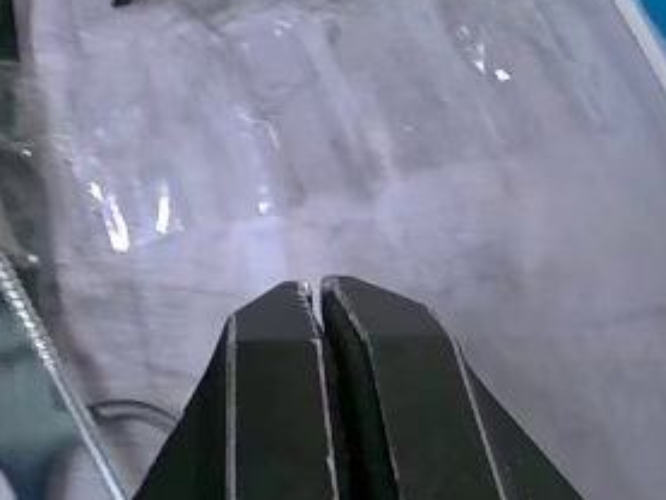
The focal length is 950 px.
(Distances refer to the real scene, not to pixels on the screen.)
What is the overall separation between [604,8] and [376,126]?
48 millimetres

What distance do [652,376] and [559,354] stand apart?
0.01m

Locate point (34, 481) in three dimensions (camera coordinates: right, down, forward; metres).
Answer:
(-0.038, 0.030, 0.116)

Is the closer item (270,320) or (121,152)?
(270,320)

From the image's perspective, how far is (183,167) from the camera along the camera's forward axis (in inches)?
5.45

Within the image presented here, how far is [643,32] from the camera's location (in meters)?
0.16

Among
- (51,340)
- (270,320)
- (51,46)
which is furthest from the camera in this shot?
(51,46)

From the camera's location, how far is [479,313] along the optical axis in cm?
13.4

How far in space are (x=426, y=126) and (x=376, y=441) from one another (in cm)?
8.1

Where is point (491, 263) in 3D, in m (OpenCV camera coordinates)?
(0.022, 0.002, 0.136)

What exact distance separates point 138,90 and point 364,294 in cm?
6.2

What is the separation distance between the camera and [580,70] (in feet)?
0.51

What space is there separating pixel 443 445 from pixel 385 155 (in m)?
0.08

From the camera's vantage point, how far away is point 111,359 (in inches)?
4.92

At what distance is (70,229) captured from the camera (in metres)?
0.13

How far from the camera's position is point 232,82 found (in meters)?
0.15

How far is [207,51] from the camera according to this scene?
0.15 metres

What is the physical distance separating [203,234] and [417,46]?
0.05m

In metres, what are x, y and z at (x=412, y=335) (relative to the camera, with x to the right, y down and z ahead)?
(0.007, 0.008, 0.084)

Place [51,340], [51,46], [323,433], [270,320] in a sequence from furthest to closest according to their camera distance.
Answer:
[51,46] → [51,340] → [270,320] → [323,433]

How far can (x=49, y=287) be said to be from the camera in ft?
0.42

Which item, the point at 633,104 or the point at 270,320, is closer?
the point at 270,320

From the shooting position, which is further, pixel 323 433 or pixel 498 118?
pixel 498 118
